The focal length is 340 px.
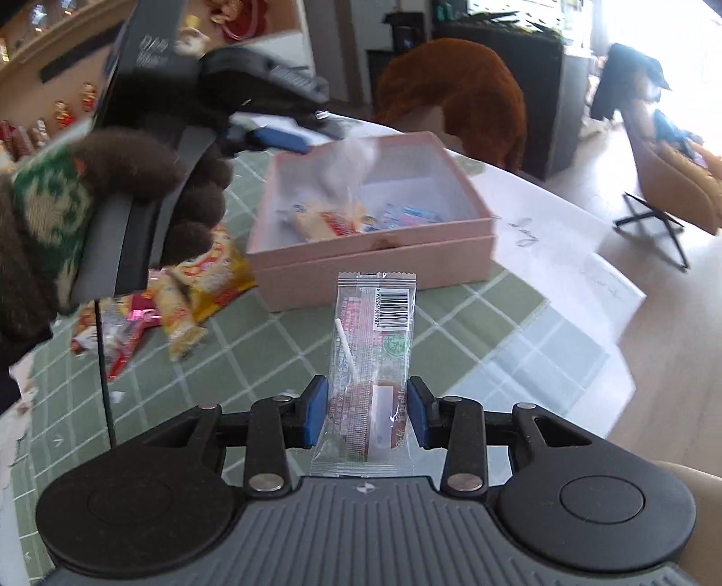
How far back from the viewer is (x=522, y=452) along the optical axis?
7.0cm

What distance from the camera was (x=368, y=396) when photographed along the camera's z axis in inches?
5.00

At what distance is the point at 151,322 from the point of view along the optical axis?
29.0cm

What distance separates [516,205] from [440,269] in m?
0.162

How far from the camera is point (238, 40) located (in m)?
1.161

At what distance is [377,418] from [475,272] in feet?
0.641

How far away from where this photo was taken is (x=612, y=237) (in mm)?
1435

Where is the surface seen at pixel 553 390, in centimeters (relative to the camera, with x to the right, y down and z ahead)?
(14.1, 6.4, 21.8)

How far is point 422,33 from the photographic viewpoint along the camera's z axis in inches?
67.13

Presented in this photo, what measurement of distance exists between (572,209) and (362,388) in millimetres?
338

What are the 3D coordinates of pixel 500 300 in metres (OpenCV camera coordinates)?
(0.117, -0.003, 0.276)

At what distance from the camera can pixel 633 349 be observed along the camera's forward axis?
103.3 centimetres

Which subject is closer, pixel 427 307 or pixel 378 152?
pixel 427 307

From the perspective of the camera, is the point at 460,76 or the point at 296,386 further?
the point at 460,76

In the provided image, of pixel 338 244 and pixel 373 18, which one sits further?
pixel 373 18

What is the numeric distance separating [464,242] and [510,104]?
0.765 meters

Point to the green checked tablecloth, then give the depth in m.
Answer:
(293, 352), 0.265 m

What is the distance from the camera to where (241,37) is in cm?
115.8

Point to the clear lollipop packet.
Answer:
(375, 343)
